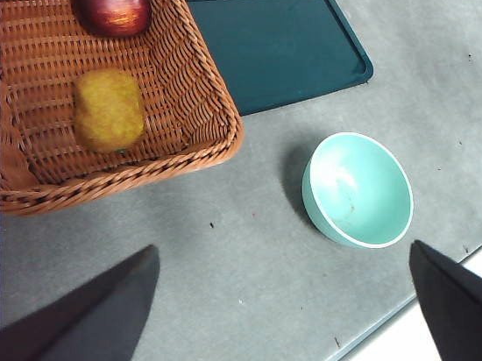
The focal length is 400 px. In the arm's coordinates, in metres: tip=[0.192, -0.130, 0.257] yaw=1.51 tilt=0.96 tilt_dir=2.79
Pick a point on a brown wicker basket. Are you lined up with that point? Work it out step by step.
Brown wicker basket: pixel (193, 120)
Spot straight below the gripper: (171, 343)
Error right in the picture ≈ -0.012 m, after correcting for the viewing angle (in raw pixels, the point is right of the landing spot)
Error up in the picture ≈ 0.186 m
Picture right, in the arm's axes = (cos(yaw), sin(yaw)) = (cos(1.51), sin(1.51)) = (0.061, 0.998)
Picture up, in the arm's axes = (-sin(yaw), cos(yaw)) = (-0.998, 0.061)
Move = error right × picture right + error up × picture up = -0.012 × (0.061, 0.998) + 0.186 × (-0.998, 0.061) = (-0.186, -0.001) m
Target = tip + move = (0.192, -0.130) + (-0.186, -0.001) = (0.006, -0.131) m
Distance to move = √((-0.186)² + (-0.001)²) = 0.186 m
Lined up (within 0.02 m)? 0.186 ≥ 0.02, so no
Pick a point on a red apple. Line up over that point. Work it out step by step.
Red apple: pixel (110, 0)
Spot straight below the gripper: (171, 343)
Error right in the picture ≈ -0.100 m
Error up in the picture ≈ 0.256 m
Picture right, in the arm's axes = (cos(yaw), sin(yaw)) = (cos(1.51), sin(1.51)) = (0.061, 0.998)
Picture up, in the arm's axes = (-sin(yaw), cos(yaw)) = (-0.998, 0.061)
Move = error right × picture right + error up × picture up = -0.100 × (0.061, 0.998) + 0.256 × (-0.998, 0.061) = (-0.262, -0.084) m
Target = tip + move = (0.192, -0.130) + (-0.262, -0.084) = (-0.070, -0.214) m
Distance to move = √((-0.262)² + (-0.084)²) = 0.275 m
Lined up before the move (within 0.02 m)? 0.275 ≥ 0.02, so no
